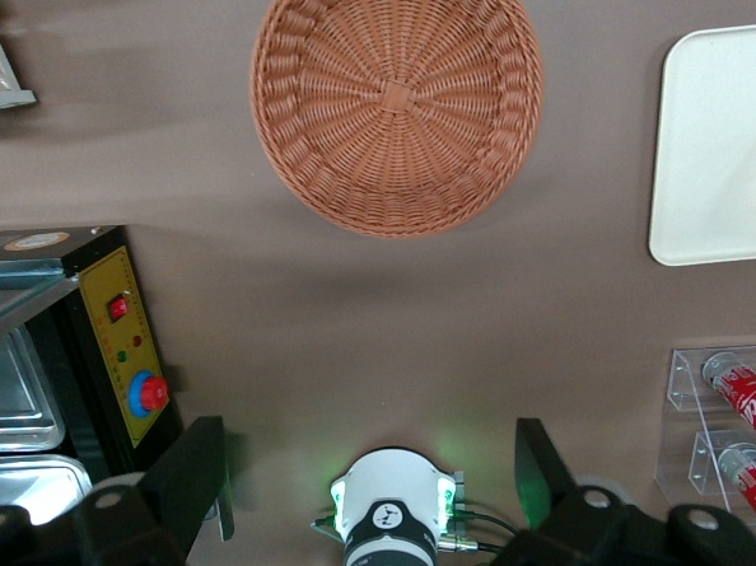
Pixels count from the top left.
[request] Fingertips to the basket near (x=397, y=66): how far? (Unit: cm) Leave out the unit.
[reply] 44.6
